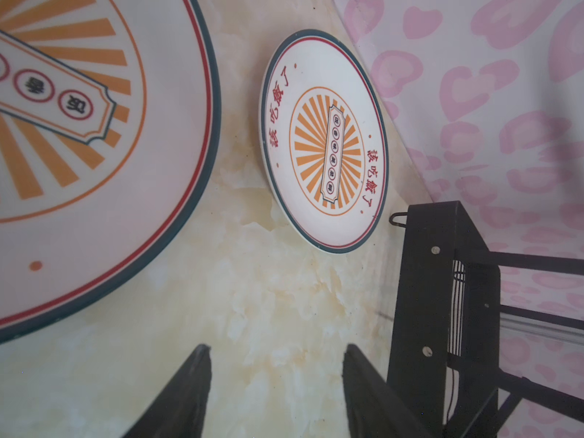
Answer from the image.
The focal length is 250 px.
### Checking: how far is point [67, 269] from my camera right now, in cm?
9.6 cm

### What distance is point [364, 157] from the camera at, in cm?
27.8 cm

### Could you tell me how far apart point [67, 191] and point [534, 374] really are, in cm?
102.0 cm

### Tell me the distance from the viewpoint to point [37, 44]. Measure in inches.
3.9 in

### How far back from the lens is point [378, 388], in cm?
7.2 cm

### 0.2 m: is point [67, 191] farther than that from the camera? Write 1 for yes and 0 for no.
0

